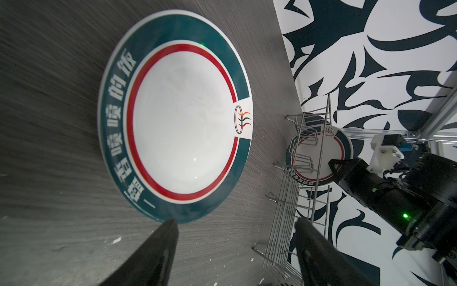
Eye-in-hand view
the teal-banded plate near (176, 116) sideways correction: left by 59 millimetres
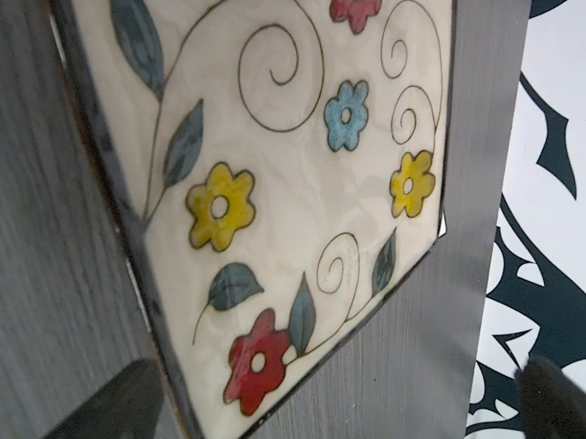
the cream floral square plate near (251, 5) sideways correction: left by 29 millimetres
